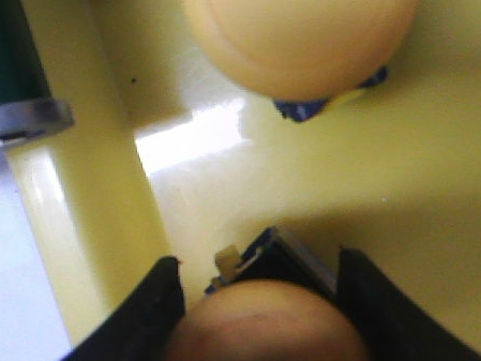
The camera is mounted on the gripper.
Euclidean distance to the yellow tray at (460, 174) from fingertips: 3.1 in
